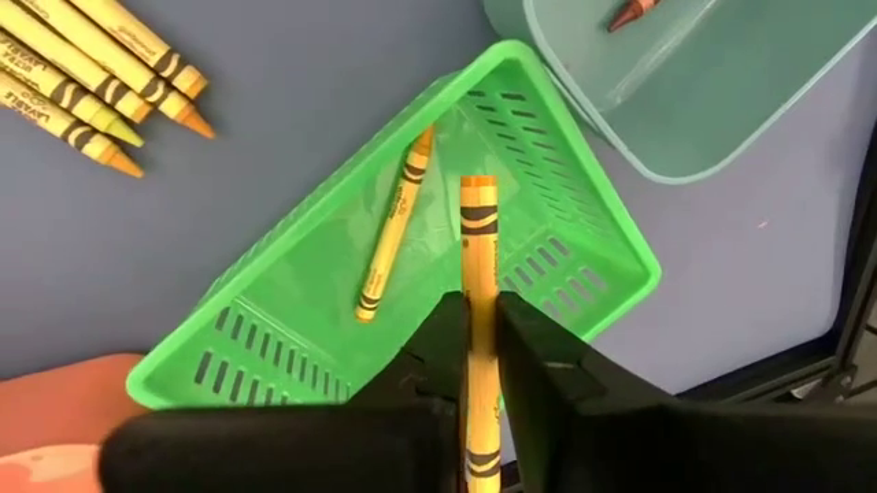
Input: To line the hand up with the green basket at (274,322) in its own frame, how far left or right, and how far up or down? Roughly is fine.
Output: 8 cm left and 4 cm down
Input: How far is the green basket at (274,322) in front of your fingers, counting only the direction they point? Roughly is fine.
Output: 7 cm
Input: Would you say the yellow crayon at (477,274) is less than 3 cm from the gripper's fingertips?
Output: yes
